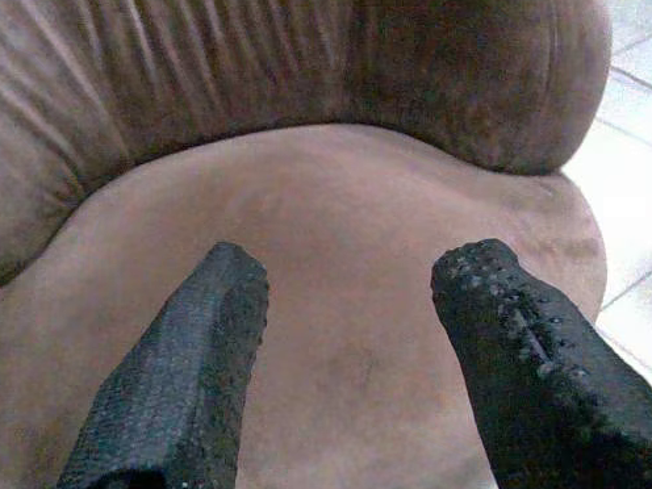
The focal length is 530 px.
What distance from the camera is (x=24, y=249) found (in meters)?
0.62

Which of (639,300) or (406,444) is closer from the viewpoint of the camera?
(406,444)

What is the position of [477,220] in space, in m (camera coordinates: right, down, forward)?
(0.175, -0.028, 0.613)

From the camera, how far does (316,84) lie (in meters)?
0.76

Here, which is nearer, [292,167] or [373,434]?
[373,434]

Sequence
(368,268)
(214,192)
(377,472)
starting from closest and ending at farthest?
(377,472) → (368,268) → (214,192)

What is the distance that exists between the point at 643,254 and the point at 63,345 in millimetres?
1090

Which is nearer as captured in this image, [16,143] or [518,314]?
[518,314]

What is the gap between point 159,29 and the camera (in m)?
0.68

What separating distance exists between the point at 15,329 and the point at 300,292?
0.31 m

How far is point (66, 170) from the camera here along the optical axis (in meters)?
0.68

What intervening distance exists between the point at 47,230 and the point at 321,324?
1.309ft

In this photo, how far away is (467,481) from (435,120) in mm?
447

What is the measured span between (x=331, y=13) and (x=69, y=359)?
54.1 centimetres

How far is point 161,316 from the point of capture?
0.08 meters

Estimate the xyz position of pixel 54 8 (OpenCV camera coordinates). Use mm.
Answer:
(-334, -290, 627)

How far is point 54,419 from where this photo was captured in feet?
1.55

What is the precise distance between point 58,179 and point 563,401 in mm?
719

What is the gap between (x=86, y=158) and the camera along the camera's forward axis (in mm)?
697

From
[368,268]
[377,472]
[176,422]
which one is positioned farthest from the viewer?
[368,268]

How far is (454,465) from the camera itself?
0.49 m

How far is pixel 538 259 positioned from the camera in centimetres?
57.7

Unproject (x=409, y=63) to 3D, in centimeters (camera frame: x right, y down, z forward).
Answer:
(11.0, -24.0, 69.6)
